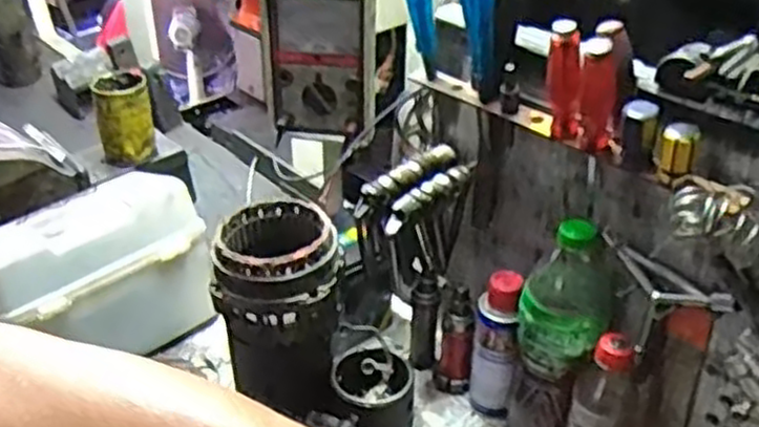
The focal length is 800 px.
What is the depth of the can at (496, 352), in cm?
83.9
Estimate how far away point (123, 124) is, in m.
1.101
